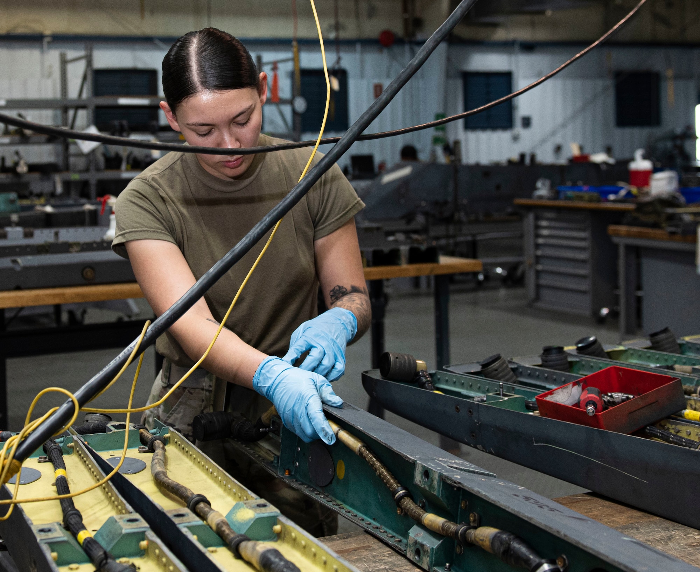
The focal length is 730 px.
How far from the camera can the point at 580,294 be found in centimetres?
479

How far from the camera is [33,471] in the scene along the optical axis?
38.2 inches

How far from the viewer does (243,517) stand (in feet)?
2.50

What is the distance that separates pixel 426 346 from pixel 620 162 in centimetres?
473

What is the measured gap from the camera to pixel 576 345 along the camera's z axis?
4.80 feet

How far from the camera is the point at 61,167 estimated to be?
7.12 metres

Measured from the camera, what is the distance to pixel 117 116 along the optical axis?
7.15 m

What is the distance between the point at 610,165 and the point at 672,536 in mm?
6831

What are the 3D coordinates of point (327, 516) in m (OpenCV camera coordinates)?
(-0.04, 0.40, 1.27)

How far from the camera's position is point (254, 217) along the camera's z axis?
49.0 inches

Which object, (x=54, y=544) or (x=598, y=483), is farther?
(x=598, y=483)

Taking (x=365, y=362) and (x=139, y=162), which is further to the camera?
(x=139, y=162)

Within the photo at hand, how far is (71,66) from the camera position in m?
7.89

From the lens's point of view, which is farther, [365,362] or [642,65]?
[642,65]

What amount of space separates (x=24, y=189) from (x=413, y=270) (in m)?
4.54

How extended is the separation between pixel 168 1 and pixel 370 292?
632 centimetres

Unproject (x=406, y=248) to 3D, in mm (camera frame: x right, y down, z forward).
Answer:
(214, -142, 2781)

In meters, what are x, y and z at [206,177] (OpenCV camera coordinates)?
(-0.24, -0.18, 1.24)

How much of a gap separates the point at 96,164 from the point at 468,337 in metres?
3.82

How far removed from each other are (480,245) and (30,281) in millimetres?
6653

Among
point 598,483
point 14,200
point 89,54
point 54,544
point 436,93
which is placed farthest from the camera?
point 436,93

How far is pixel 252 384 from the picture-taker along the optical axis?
109cm

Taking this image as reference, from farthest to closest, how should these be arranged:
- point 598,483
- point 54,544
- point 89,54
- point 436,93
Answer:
point 436,93, point 89,54, point 598,483, point 54,544
